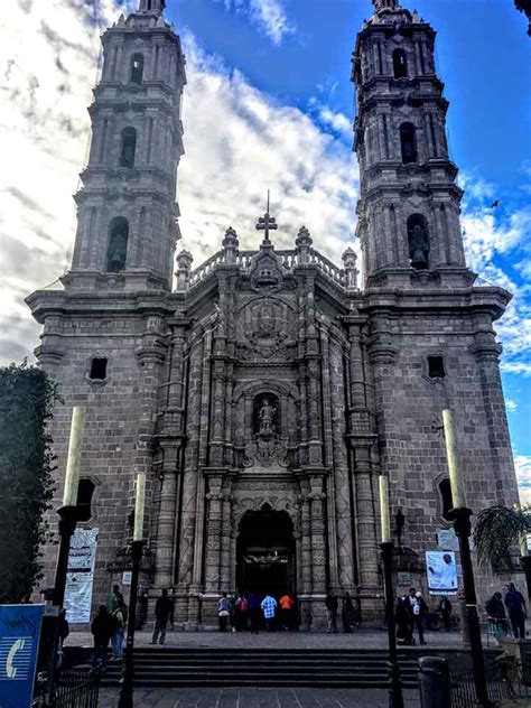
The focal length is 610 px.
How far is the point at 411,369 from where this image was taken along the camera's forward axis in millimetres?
26344

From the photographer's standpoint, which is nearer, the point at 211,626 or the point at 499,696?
the point at 499,696

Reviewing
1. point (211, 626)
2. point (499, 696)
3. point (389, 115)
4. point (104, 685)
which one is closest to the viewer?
point (499, 696)

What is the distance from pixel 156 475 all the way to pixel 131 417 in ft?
8.99

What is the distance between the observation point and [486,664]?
13.5 metres

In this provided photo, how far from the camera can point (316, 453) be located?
24.0 metres

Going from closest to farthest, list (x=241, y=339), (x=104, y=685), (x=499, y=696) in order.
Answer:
(x=499, y=696), (x=104, y=685), (x=241, y=339)

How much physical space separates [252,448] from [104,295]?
9759 millimetres

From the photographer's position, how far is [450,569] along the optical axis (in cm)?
2244

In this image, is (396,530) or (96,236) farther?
(96,236)

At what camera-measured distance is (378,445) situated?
983 inches

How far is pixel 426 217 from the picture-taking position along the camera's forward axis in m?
30.1

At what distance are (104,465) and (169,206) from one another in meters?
14.0

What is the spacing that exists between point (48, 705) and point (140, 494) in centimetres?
570

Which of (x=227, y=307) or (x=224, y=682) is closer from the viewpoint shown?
(x=224, y=682)

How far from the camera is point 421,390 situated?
2586 cm

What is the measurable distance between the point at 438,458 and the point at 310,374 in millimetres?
6193

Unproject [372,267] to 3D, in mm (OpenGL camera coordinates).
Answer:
(5281, 4285, -29875)

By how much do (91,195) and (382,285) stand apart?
1502 cm

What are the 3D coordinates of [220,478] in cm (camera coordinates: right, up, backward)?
(-178, -489, -2369)

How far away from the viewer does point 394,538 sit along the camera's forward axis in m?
22.8

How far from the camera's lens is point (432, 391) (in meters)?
25.8

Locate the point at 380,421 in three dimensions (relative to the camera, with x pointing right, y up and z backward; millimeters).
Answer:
(4793, -2829, -25266)
